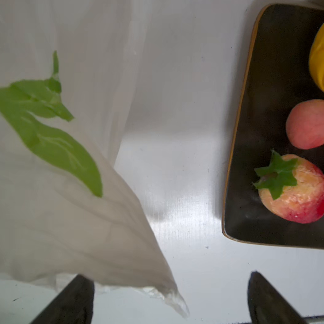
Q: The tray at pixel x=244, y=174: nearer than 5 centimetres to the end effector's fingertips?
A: No
